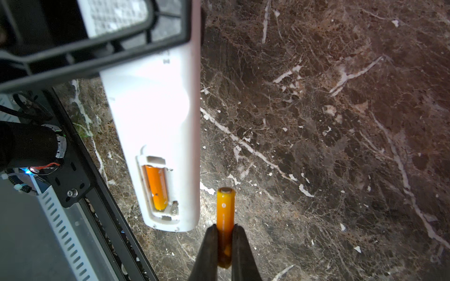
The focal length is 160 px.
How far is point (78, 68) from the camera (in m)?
0.063
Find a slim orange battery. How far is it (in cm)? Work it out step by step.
Location: (225, 192)
Endpoints: (223, 267), (226, 187)
Apparent size = sqrt((226 - 223)**2 + (267 - 187)**2) = 80 px
Physical size ~ 4.3 cm
Depth = focal length * physical size / apparent size = 160 * 4.3 / 80 = 8.6 cm
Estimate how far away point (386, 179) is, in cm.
18.9
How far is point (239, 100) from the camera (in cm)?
22.6
